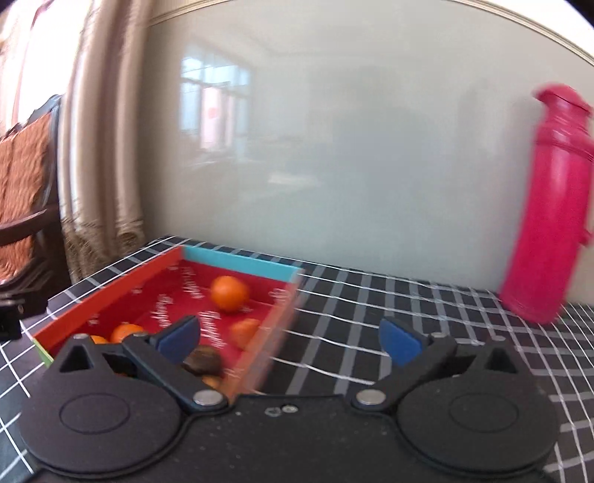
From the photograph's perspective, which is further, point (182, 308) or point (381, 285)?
point (381, 285)

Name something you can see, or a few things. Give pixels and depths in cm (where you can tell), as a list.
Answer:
- shallow red tray [111, 294]: 23.9 cm
- white grid [371, 308]: 35.4 cm
- tall pink bottle [546, 208]

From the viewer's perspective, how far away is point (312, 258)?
1.729 feet

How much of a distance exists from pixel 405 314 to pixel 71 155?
701 millimetres

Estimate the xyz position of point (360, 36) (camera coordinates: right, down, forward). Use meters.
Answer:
(0.121, -0.380, 0.362)

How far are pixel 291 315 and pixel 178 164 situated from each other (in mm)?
438

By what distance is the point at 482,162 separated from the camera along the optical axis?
37.2 cm

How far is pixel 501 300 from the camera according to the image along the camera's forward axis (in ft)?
1.215

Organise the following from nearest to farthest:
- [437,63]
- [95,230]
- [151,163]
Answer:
[437,63] < [95,230] < [151,163]

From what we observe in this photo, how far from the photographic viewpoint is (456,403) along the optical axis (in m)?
0.048

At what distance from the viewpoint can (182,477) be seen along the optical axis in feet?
0.107

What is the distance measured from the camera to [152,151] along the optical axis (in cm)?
56.1

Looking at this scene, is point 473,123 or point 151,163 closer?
point 473,123

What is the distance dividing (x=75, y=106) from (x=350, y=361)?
68.0 cm

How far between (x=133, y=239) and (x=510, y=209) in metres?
0.783

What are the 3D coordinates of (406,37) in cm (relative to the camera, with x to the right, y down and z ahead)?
(20.0, -37.4, 33.7)

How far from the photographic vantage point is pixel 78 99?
0.383 meters

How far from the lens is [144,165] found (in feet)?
1.899
